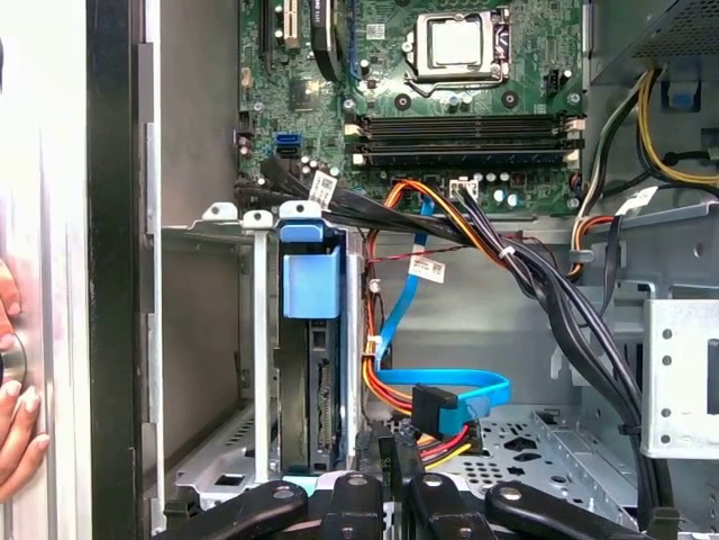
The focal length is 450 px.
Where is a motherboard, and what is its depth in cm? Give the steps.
Location: (453, 95)
Edge pixels: (239, 107), (583, 107)
Span in the image = 583 - 239 = 344 px
Physical span: about 24.4 cm
Distance from the camera = focal length * physical span / span in the image = 450 * 24.4 / 344 = 31.9 cm
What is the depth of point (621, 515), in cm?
18.9
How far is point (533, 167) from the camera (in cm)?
30.9
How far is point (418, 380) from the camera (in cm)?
22.8
